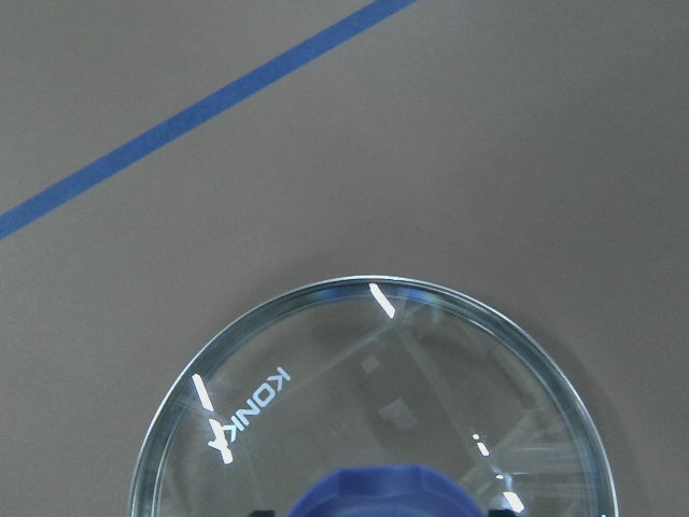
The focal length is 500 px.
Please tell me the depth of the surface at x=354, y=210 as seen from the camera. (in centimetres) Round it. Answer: 22 cm
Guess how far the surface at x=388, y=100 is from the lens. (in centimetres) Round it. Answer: 22 cm
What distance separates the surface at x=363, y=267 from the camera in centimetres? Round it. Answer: 21 cm
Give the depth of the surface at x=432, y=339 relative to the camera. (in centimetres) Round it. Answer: 21 cm
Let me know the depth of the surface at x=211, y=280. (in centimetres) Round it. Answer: 21 cm
